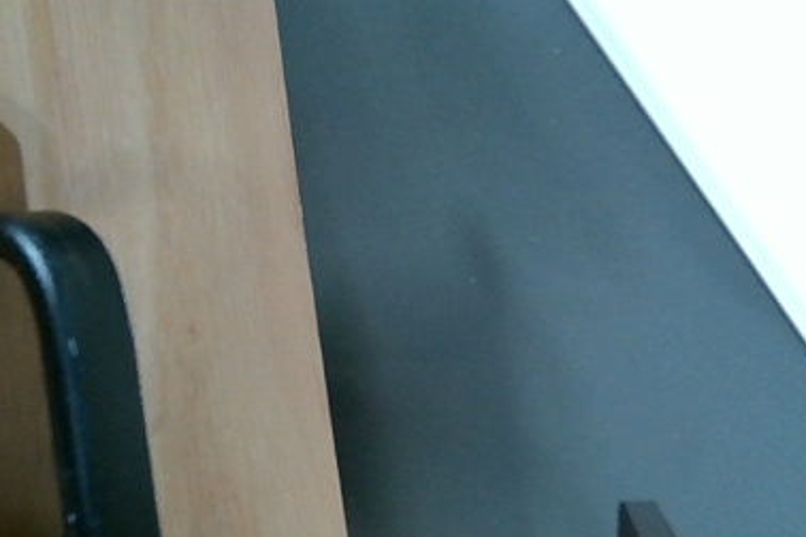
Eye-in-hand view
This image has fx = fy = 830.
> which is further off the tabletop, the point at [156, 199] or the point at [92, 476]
the point at [92, 476]
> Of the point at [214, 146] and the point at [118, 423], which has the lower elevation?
the point at [214, 146]
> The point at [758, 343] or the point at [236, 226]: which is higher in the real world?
the point at [236, 226]
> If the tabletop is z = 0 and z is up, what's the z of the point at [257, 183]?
17.3cm
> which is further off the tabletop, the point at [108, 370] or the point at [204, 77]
the point at [108, 370]
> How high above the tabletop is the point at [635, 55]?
0.0cm
